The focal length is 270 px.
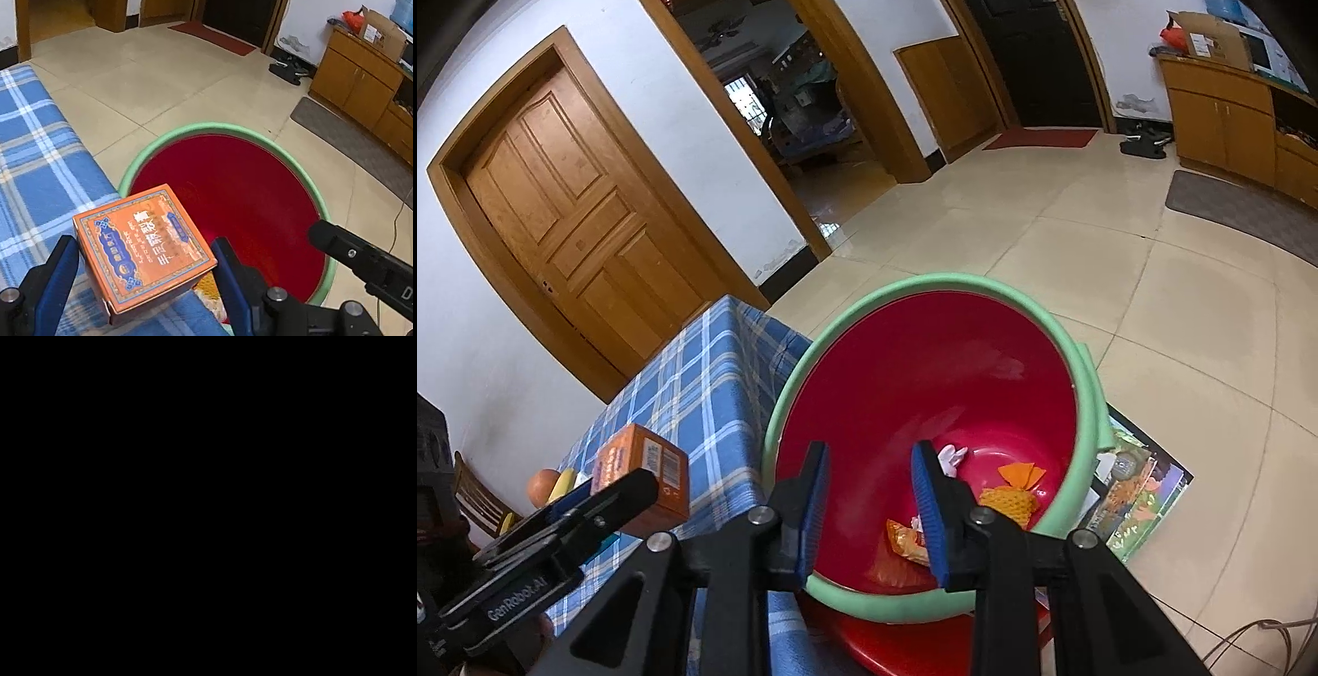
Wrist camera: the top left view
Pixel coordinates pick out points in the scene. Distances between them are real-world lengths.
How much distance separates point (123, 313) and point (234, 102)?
60.49 inches

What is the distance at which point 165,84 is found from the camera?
1488 mm

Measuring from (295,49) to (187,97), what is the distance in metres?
1.45

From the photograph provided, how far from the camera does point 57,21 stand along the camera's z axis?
6.416 feet

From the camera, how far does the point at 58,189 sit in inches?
7.56

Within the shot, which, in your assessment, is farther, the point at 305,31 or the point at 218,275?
the point at 305,31

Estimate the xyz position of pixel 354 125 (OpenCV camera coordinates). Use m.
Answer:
(1.132, -0.311, 1.839)

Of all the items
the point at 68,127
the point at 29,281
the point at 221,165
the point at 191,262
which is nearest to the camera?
the point at 29,281

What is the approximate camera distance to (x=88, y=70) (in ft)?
4.67

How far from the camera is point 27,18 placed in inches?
46.46

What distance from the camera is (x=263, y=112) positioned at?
61.47 inches

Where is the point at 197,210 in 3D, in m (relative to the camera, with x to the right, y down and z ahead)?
(-0.014, 0.067, 0.434)

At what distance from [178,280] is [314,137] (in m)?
1.60

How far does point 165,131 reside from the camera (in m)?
1.19

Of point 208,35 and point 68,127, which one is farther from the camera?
point 208,35

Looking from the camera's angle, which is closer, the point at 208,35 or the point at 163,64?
the point at 163,64

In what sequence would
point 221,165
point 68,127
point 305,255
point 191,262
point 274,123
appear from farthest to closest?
1. point 274,123
2. point 221,165
3. point 305,255
4. point 68,127
5. point 191,262

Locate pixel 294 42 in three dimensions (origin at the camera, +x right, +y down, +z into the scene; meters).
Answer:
(0.860, -1.126, 2.259)

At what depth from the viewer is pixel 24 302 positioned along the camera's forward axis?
2.42 inches

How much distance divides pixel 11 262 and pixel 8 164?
0.309 feet

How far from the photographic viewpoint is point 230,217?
43.9 cm

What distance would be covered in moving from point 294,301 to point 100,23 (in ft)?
8.12

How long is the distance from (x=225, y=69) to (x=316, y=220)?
174.4cm
